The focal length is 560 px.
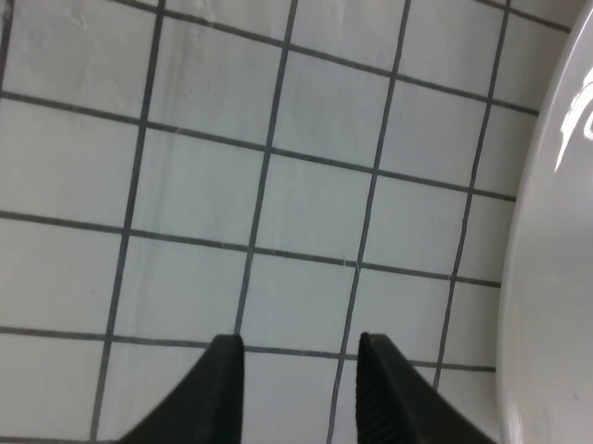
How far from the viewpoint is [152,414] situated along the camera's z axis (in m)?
0.082

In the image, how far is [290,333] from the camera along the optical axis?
0.747 ft

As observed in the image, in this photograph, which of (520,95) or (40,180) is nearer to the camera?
(40,180)

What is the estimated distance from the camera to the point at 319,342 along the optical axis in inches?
9.16

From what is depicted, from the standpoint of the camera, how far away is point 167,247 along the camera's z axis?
0.682 feet

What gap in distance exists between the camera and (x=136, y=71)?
19.9cm

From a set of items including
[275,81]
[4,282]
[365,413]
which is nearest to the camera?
[365,413]

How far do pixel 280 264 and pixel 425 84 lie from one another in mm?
98

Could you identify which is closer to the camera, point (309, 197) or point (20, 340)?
point (20, 340)

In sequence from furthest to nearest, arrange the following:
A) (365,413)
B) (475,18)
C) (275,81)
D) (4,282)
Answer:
(475,18), (275,81), (4,282), (365,413)

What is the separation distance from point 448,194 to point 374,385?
0.162 metres

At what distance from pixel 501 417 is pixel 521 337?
0.035m

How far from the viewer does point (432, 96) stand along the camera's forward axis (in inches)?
9.48

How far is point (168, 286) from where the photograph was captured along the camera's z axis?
209 mm

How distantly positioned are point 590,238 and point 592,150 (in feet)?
0.133

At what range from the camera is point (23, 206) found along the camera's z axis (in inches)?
7.48

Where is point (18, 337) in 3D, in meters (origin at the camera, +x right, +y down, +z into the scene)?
(-0.097, 0.041, 0.193)

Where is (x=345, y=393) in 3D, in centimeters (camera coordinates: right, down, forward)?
(2.1, 7.3, 23.8)

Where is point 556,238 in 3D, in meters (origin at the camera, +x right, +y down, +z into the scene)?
(0.116, 0.007, 0.254)

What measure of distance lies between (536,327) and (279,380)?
11.8cm

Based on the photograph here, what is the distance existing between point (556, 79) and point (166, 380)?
20.0 centimetres

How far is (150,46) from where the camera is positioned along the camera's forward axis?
20.0 cm

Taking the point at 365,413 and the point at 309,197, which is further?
the point at 309,197
